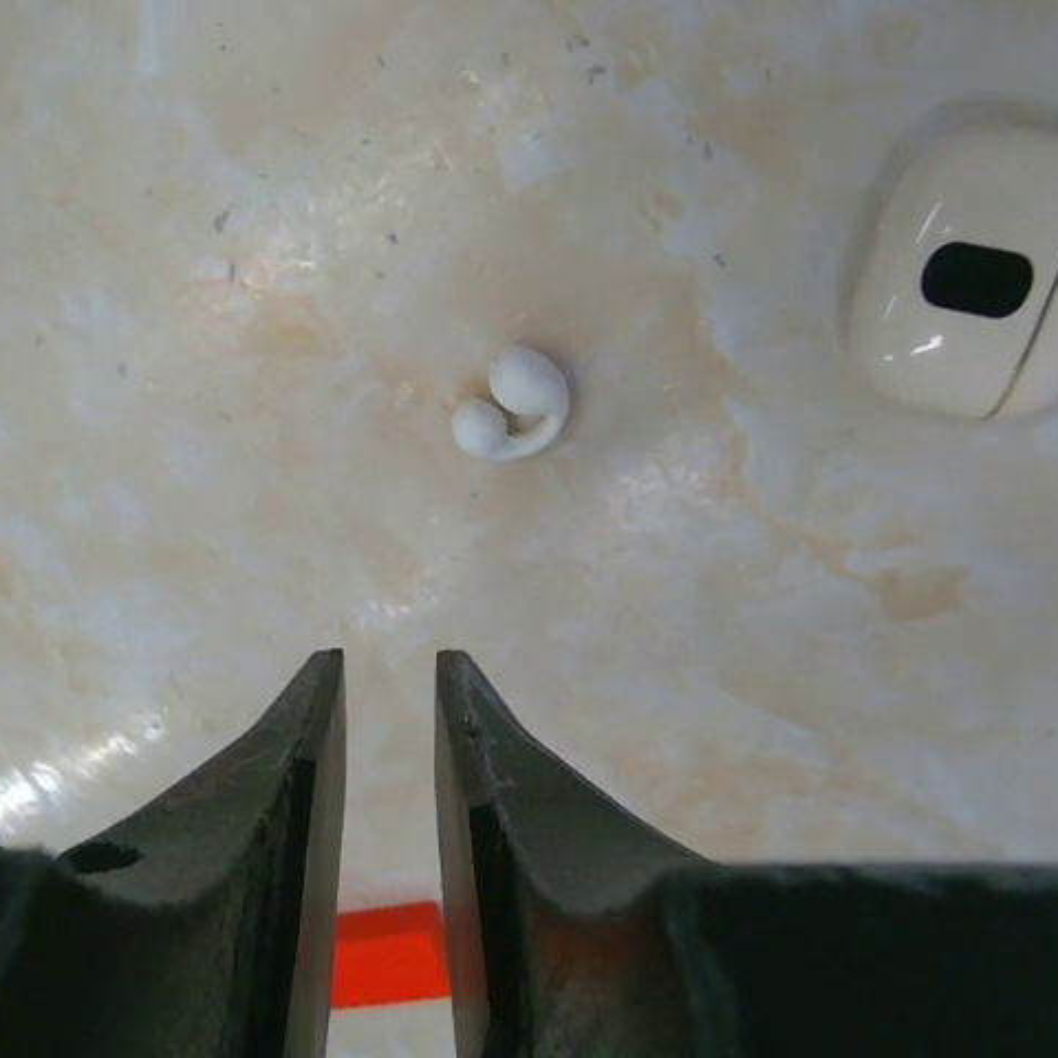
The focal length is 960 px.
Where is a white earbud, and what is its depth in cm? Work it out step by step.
Position in the image: (530, 391)
Endpoints: (480, 458), (551, 365)
Span in pixels = √((551 − 480)² + (458 − 365)²) = 117 px
Real span ≈ 2.6 cm
Distance = focal length × real span ÷ span in pixels = 960 × 2.6 ÷ 117 = 21.3 cm
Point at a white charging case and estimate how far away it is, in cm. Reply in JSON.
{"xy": [1010, 221], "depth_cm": 17.2}
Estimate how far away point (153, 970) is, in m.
0.044
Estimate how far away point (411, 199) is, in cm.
21.0
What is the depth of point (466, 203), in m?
0.209
